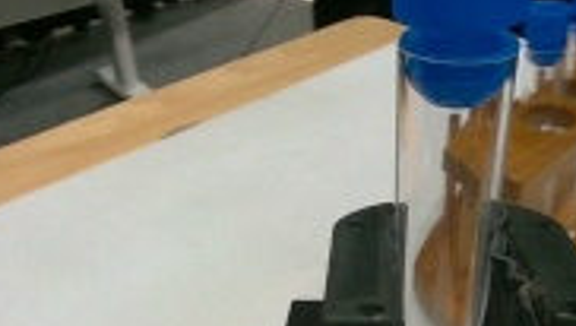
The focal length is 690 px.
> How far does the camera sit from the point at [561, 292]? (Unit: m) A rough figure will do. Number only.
0.07
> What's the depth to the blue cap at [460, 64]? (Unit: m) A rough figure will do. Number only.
0.07
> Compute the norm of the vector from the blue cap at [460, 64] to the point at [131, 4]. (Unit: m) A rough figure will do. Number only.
2.36
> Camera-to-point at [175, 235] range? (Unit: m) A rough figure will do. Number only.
0.34
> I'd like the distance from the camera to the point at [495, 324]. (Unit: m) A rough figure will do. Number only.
0.08
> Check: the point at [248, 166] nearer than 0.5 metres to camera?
yep
